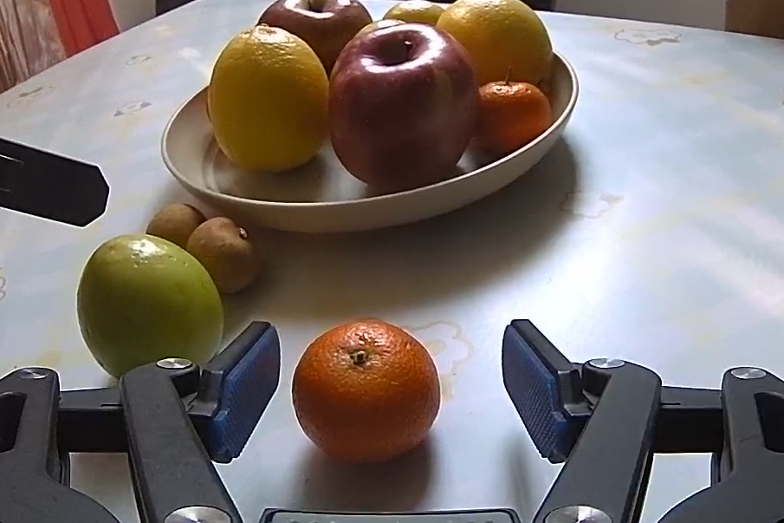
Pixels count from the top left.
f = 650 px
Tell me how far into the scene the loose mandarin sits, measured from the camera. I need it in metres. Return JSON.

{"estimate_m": 0.147}

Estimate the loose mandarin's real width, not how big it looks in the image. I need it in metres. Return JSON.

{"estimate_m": 0.037}

